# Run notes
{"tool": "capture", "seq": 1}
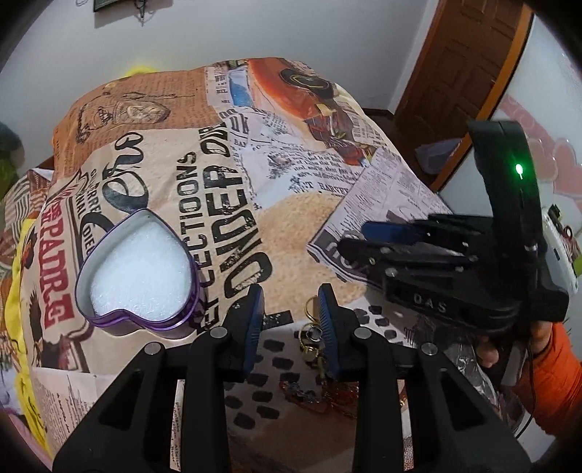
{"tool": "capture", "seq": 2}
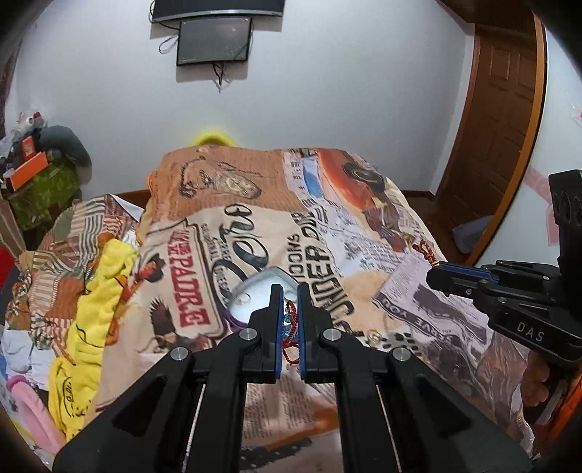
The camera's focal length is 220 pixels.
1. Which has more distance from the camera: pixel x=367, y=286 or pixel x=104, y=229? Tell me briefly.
Looks like pixel x=104, y=229.
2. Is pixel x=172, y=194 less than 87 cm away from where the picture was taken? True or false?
true
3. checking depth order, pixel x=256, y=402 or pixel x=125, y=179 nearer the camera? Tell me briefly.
Pixel x=256, y=402 is closer to the camera.
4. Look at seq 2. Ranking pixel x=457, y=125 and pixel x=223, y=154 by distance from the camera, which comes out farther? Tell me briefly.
Pixel x=457, y=125 is the farther one.
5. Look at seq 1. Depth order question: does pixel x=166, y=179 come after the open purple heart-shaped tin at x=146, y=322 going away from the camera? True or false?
true
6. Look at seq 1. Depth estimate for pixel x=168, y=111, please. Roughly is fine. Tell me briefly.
35 cm, roughly.
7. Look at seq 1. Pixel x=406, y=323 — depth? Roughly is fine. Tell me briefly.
I'd say 14 cm.
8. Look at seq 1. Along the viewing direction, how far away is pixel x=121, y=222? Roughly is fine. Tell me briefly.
Depth: 14 cm.
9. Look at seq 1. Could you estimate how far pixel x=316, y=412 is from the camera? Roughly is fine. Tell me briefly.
Around 9 cm.
